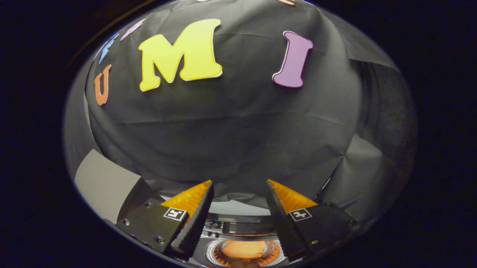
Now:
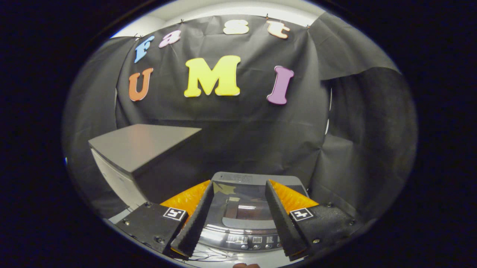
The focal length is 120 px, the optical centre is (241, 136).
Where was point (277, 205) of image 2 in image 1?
on the gripper
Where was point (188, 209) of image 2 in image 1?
on the gripper
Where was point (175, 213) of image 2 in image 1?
on the gripper
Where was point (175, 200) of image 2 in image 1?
on the gripper
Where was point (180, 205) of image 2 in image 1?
on the gripper
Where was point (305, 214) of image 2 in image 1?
on the gripper
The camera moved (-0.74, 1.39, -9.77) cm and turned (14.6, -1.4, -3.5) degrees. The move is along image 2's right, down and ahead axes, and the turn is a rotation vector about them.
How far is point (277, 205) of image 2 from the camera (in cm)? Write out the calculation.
Same point in image 1: it moves with the camera, so can't triangulate
Estimated depth ≈ 8.8 cm
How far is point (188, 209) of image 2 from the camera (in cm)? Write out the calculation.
Same point in image 1: it moves with the camera, so can't triangulate
Estimated depth ≈ 7.4 cm
